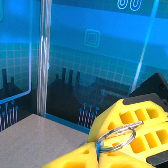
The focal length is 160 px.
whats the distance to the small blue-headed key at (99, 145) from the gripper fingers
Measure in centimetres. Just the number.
0.9
